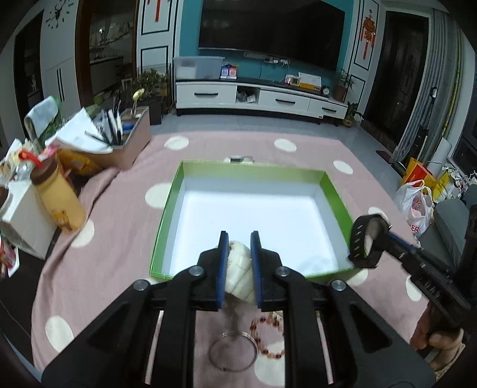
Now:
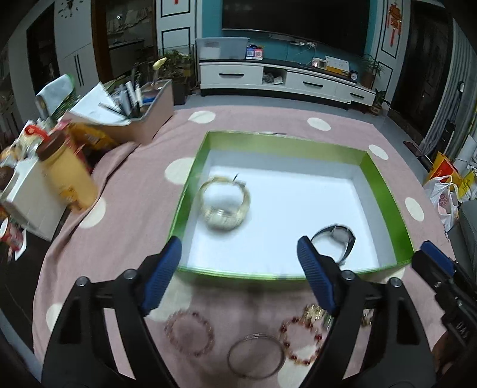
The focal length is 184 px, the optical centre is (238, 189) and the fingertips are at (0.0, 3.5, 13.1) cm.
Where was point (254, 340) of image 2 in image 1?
[229, 337]
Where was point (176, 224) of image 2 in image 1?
[158, 242]
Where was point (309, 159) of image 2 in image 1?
[272, 181]
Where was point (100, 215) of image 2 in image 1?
[89, 236]
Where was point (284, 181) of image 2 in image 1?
[251, 201]
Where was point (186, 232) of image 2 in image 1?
[166, 248]
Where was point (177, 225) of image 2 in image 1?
[159, 243]
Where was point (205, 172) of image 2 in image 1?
[180, 196]
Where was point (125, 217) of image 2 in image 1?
[112, 237]
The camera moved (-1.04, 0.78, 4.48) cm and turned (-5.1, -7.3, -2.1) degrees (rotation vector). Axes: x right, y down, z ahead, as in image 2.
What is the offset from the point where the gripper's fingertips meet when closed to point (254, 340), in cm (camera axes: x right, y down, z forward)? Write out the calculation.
In image 1: (229, 337)
Lens distortion: large, but it has little effect on this depth
Corrected for the turn = (229, 337) rotated by (5.1, 7.3, 2.1) degrees = (248, 312)
Parallax in y = 312 - 340 = -28 px
Pixels from centre = 312 - 189 = 123 px
Depth = (focal length * move down - pixels from centre * move ahead) / parallax = (184 * 0.78 - 123 * 4.48) / (-28) = (143.52 - 551.04) / (-28) = -407.52 / (-28) = 14.6 cm
Right of the camera ≈ 1.6 cm
Down from the camera ≈ 16.1 cm
Offset = (right, down, depth) - fingertips = (1.6, 16.1, 14.6) - (0.0, 3.5, 13.1) = (1.6, 12.6, 1.5) cm
Between the fingers? no
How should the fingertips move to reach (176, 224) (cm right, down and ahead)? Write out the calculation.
In image 1: (158, 242)
Lens distortion: too large to triangulate
Estimated depth ≈ 16.1 cm
Right of the camera ≈ -5.8 cm
Down from the camera ≈ 3.2 cm
Offset = (right, down, depth) - fingertips = (-5.8, 3.2, 16.1) - (0.0, 3.5, 13.1) = (-5.8, -0.3, 3.0) cm
Between the fingers? no
